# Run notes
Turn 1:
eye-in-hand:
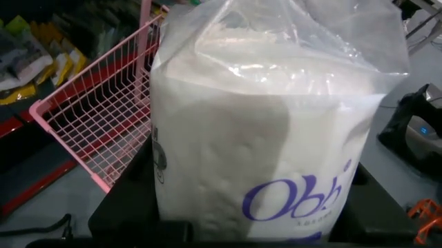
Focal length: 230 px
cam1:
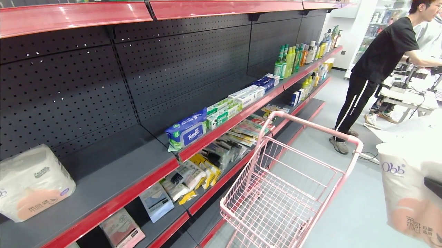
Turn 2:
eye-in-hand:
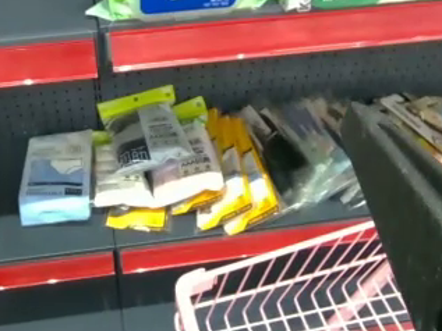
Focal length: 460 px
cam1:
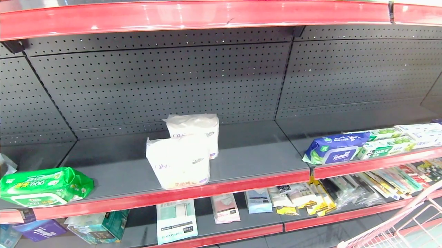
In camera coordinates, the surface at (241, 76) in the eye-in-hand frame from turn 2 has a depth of 92.4 centimeters.
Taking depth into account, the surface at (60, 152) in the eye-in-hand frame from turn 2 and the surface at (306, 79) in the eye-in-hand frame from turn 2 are 50.6 centimeters apart.
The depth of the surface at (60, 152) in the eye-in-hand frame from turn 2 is 79.7 centimeters.
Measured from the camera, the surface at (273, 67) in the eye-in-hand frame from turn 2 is 92.6 centimeters away.
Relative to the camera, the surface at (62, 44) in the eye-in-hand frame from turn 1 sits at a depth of 80.7 centimeters.
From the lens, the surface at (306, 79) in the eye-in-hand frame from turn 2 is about 96.2 centimeters away.
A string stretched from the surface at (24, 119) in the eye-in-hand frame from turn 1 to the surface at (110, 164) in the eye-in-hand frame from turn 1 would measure 45.5 centimeters.
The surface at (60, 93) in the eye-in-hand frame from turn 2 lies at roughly 82.5 centimeters from the camera.
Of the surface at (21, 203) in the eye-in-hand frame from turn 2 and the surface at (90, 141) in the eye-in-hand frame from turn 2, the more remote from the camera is the surface at (90, 141) in the eye-in-hand frame from turn 2.
